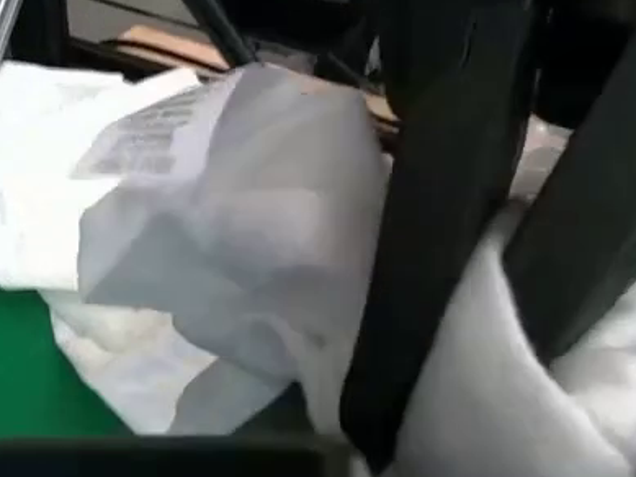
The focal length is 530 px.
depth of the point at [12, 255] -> 0.295 meters
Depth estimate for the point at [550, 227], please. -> 0.068 meters
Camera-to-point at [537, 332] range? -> 0.068 meters
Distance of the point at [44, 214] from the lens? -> 0.305 meters
